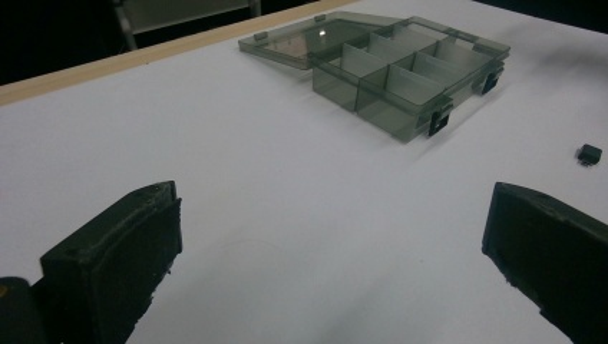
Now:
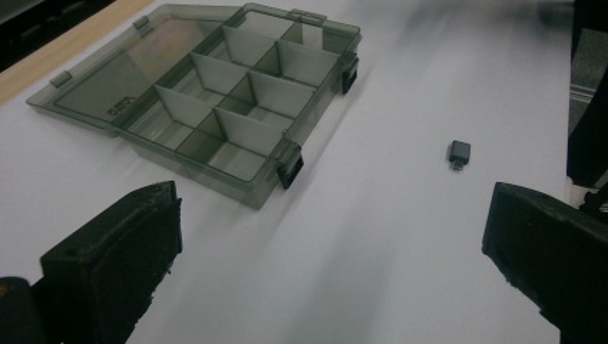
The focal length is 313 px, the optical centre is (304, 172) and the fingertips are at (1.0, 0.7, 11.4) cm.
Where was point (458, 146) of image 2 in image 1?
[589, 149]
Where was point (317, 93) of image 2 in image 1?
[471, 76]
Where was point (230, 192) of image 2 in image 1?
[388, 124]
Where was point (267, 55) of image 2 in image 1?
[430, 46]
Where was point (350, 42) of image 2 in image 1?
[498, 55]
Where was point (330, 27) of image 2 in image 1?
[481, 44]
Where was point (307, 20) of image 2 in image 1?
[462, 36]
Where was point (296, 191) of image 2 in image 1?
[436, 141]
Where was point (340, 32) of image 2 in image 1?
[489, 48]
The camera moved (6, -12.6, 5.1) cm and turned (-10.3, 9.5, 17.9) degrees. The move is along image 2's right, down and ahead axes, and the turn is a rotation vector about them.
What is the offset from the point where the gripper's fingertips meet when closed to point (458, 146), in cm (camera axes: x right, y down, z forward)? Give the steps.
Match in image 1: (589, 149)
Lens distortion: small
With the camera's turn undone = (589, 149) rotated by (10.3, -9.5, -17.9) degrees = (491, 24)
Disparity in y = 24 - 146 = -122 px
Pixels from centre = 24 - 172 = -148 px
Depth = (focal length * move down - pixels from centre * move ahead) / disparity = (313 * (-12.6) - (-148) * 5.1) / (-122) = (-3943.8 - (-754.8)) / (-122) = -3189 / (-122) = 26.1 cm
Right of the camera: about 13.0 cm
Down from the camera: about -2.2 cm
Offset = (right, down, depth) - fingertips = (13.0, -2.2, 26.1) - (1.0, 0.7, 11.4) = (12.0, -2.9, 14.7) cm
Between the fingers? no
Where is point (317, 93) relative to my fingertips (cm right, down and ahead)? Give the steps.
Match in image 1: (471, 76)
Lens distortion: small
With the camera's turn undone = (471, 76) rotated by (10.3, -9.5, -17.9) degrees = (375, -22)
Disparity in y = -22 - 93 = -115 px
Pixels from centre = -22 - 172 = -194 px
Depth = (focal length * move down - pixels from centre * move ahead) / disparity = (313 * (-12.6) - (-194) * 5.1) / (-115) = (-3943.8 - (-989.4)) / (-115) = -2954.4 / (-115) = 25.7 cm
Right of the camera = (x - centre x) * depth / focal length = (317 - 304) * 25.7 / 313 = 1.1 cm
Down from the camera = (y - centre y) * depth / focal length = (93 - 172) * 25.7 / 313 = -6.5 cm
Offset = (right, down, depth) - fingertips = (1.1, -6.5, 25.7) - (1.0, 0.7, 11.4) = (0.1, -7.2, 14.3) cm
Between the fingers? no
